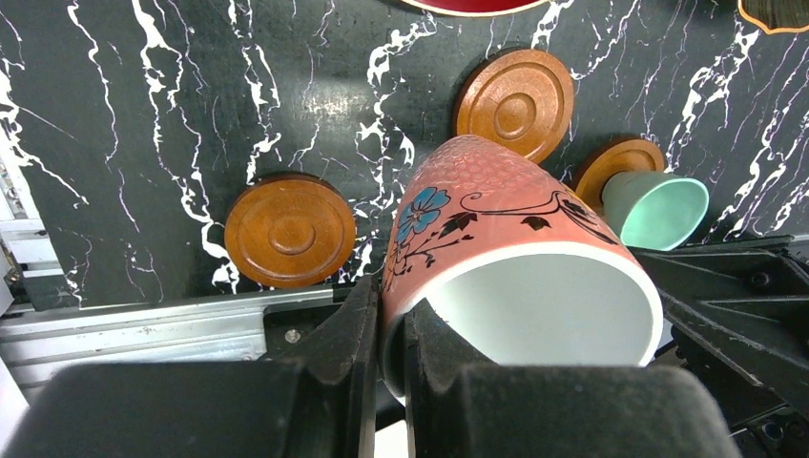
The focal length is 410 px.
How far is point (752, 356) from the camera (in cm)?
14.3
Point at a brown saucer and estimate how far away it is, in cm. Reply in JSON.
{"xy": [515, 97], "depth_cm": 34.5}
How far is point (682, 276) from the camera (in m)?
0.165
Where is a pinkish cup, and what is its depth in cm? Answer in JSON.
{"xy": [524, 271], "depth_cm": 16.8}
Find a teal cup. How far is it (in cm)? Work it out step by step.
Location: (647, 226)
Edge pixels: (604, 203), (702, 217)
Size in pixels = sqrt((702 - 604)^2 + (217 - 203)^2) = 99 px
Physical size: about 9.4 cm
Distance from the camera = focal length * physical size / size in pixels = 410 * 9.4 / 99 = 38.9 cm
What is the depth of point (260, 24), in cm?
27.2
